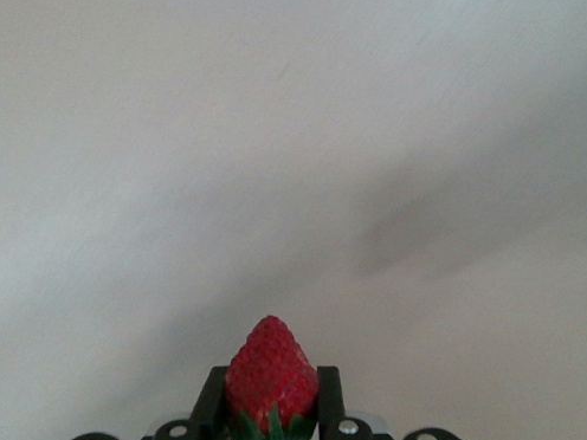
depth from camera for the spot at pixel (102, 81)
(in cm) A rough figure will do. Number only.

22

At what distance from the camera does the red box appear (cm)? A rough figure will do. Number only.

no red box in view

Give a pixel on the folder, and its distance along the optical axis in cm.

folder not visible

